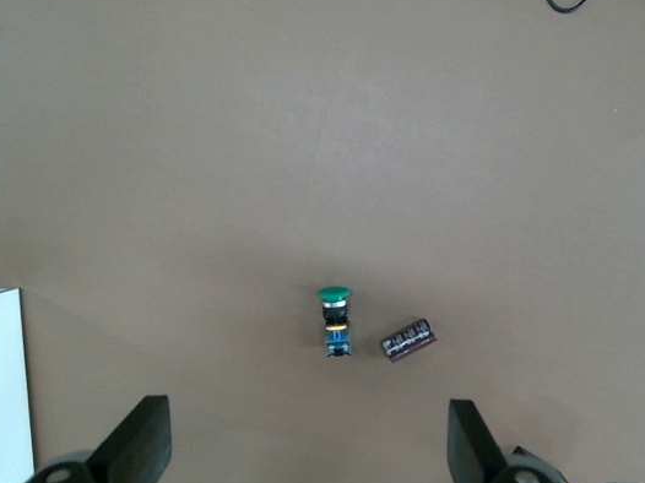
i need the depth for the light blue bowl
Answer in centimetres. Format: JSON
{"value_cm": null}

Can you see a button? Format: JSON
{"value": true}

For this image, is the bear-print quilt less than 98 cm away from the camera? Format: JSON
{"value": null}

